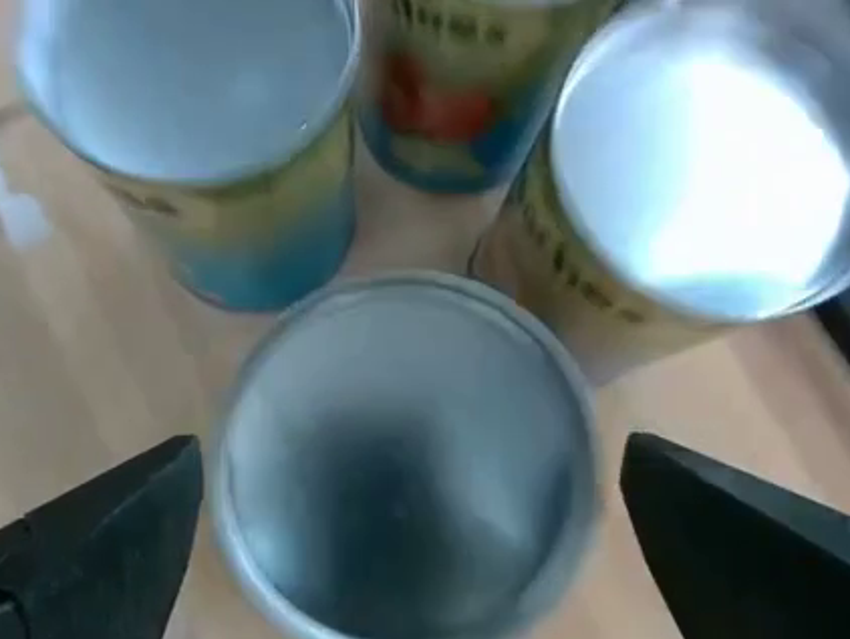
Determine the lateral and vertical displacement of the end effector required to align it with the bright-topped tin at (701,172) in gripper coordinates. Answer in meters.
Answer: right 0.052 m, then up 0.047 m
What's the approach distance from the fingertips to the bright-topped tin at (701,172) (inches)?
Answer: 1.2 in
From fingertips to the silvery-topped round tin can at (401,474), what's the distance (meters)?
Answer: 0.007 m
